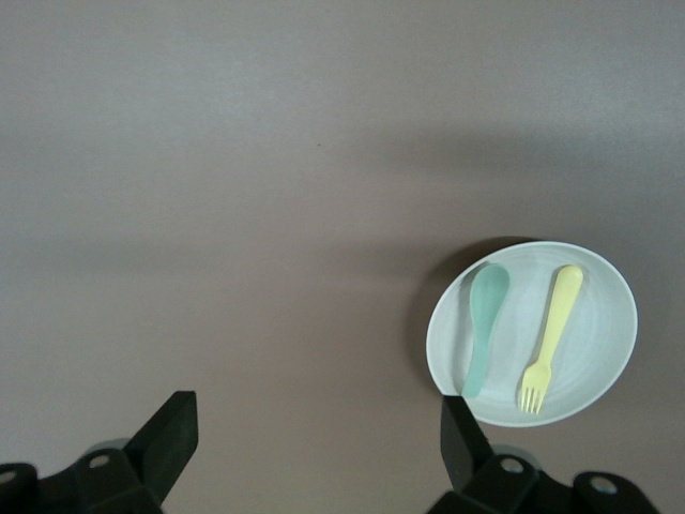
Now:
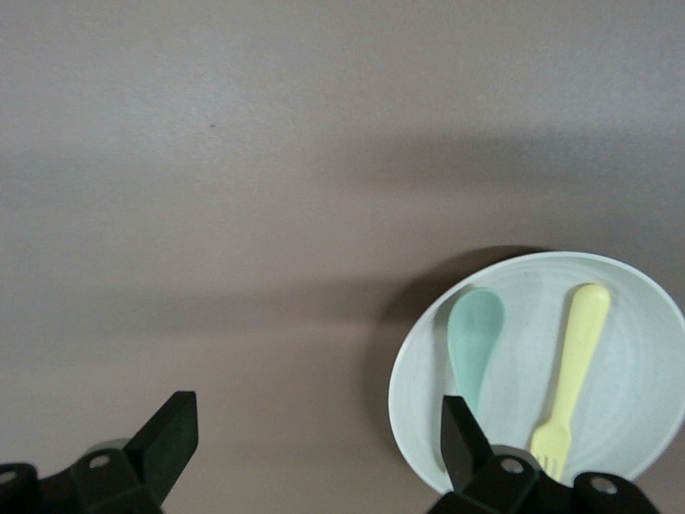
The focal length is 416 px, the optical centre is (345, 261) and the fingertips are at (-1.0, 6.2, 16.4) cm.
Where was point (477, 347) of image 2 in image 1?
[489, 307]
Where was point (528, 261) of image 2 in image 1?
[528, 247]
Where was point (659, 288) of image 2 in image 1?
[616, 270]
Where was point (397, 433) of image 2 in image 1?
[432, 365]
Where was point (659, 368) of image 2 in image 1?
[615, 327]
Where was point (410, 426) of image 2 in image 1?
[440, 363]
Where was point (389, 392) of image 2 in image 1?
[427, 337]
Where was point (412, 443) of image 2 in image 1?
[441, 375]
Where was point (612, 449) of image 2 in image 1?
[580, 383]
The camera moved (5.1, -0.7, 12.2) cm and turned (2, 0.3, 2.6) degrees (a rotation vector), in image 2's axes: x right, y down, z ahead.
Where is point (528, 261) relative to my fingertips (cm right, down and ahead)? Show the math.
In image 1: (528, 247)
Lens distortion: small
Corrected for the turn = (528, 247) rotated by (-2, -0.3, -2.6) degrees = (525, 253)
Shift in y = 253 - 261 = -8 px, too small to triangulate
Depth by eye ≈ 26.3 cm
Right of the camera = (x - centre x) * depth / focal length = (528 - 345) * 26.3 / 416 = 11.6 cm
Down from the camera = (y - centre y) * depth / focal length = (261 - 261) * 26.3 / 416 = 0.0 cm
Offset = (right, down, depth) - fingertips = (11.6, 0.0, 26.3) - (-1.0, 6.2, 16.4) = (12.6, -6.2, 9.9) cm
If I closed now, would that point be between the fingertips? no
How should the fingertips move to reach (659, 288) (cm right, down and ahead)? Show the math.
In image 1: (616, 270)
Lens distortion: small
Corrected for the turn = (616, 270) rotated by (-2, -0.3, -2.6) degrees = (614, 272)
Shift in x = 614 - 659 = -45 px
Pixels from centre = 614 - 345 = 269 px
Depth = (focal length * move right - pixels from centre * move ahead) / shift = (416 * 5.1 - 269 * 12.2) / (-45) = (2121.6 - 3281.8) / (-45) = -1160.2 / (-45) = 25.8 cm
Right of the camera ≈ 19.7 cm
Down from the camera ≈ 1.7 cm
Offset = (right, down, depth) - fingertips = (19.7, 1.7, 25.8) - (-1.0, 6.2, 16.4) = (20.7, -4.5, 9.4) cm
If I closed now, would that point be between the fingertips? no
